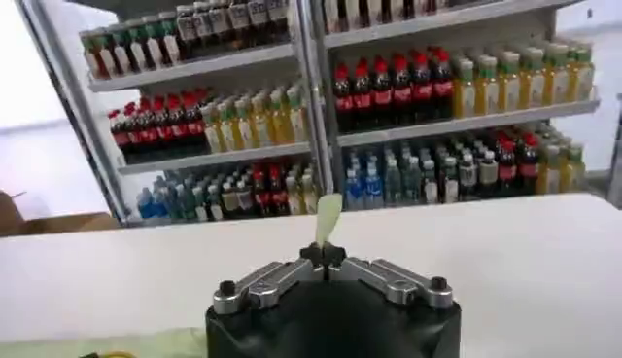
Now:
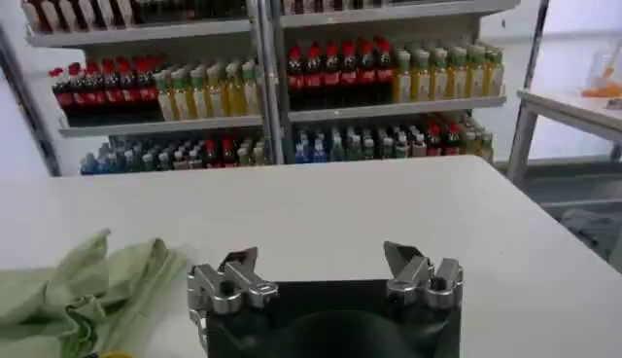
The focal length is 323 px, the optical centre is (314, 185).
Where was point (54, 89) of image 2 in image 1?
[112, 129]
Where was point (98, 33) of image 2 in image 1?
[149, 73]
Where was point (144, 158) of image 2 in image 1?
[194, 190]
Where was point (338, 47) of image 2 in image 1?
[389, 62]
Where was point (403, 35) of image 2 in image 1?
[463, 41]
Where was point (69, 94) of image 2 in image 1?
[124, 134]
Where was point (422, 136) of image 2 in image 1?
[491, 153]
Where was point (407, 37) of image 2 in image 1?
[468, 43]
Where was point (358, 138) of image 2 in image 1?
[415, 160]
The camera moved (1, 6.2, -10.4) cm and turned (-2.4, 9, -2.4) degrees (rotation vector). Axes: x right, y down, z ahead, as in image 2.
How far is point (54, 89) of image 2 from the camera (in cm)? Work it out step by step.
In image 1: (112, 129)
Lens distortion: small
Without the rotation = (112, 129) rotated by (2.4, -9, 2.4) degrees = (34, 96)
Shift in x = 34 - 54 = -20 px
Pixels from centre = 34 - 314 = -280 px
Depth = (focal length · move right - pixels from centre · move ahead) / shift = (323 · 1 - (-280) · (-10.4)) / (-20) = (323 - 2912) / (-20) = -2589 / (-20) = 129.4 cm
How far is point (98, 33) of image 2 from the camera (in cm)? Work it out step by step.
In image 1: (149, 73)
Lens distortion: small
Without the rotation = (149, 73) rotated by (2.4, -9, 2.4) degrees = (81, 36)
Shift in x = 81 - 98 = -17 px
Pixels from centre = 81 - 314 = -233 px
Depth = (focal length · move right - pixels from centre · move ahead) / shift = (323 · 1 - (-233) · (-10.4)) / (-17) = (323 - 2423.2) / (-17) = -2100.2 / (-17) = 123.5 cm
